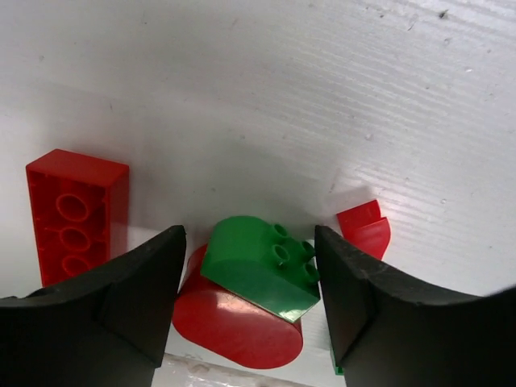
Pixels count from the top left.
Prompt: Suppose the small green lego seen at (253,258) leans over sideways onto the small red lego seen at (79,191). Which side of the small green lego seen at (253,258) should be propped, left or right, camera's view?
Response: Left

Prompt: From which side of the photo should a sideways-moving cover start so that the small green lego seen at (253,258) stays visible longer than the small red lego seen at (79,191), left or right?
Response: Left

